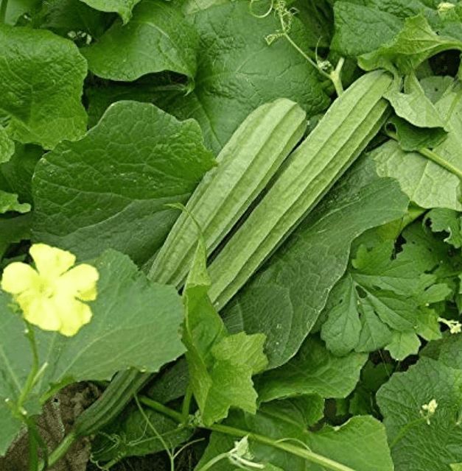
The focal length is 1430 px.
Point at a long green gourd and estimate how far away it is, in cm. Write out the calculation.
Location: (271, 218)
Edges: (56, 456), (389, 76)
Span in pixels = sqrt((389 - 56)^2 + (456 - 76)^2) = 505 px
Real span: about 41.5 cm
Distance from the camera = focal length * real span / span in pixels = 1430 * 41.5 / 505 = 117.5 cm
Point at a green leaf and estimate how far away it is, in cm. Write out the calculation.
Location: (313, 263)
Edges: (254, 332), (379, 179)
Span in pixels = sqrt((379 - 254)^2 + (332 - 179)^2) = 198 px
Real span: about 16.0 cm
Distance from the camera = focal length * real span / span in pixels = 1430 * 16.0 / 198 = 115.6 cm
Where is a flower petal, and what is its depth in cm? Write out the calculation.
Location: (51, 260)
Edges: (29, 252), (70, 266)
Span in pixels = sqrt((70 - 29)^2 + (266 - 252)^2) = 43 px
Real span: about 2.6 cm
Distance from the camera = focal length * real span / span in pixels = 1430 * 2.6 / 43 = 86.5 cm
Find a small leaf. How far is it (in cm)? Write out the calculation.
Location: (217, 351)
Edges: (200, 239), (227, 414)
Span in pixels = sqrt((227 - 200)^2 + (414 - 239)^2) = 177 px
Real span: about 13.2 cm
Distance from the camera = focal length * real span / span in pixels = 1430 * 13.2 / 177 = 106.6 cm
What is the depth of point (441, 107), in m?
1.242
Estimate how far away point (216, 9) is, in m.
1.215
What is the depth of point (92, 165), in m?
1.120
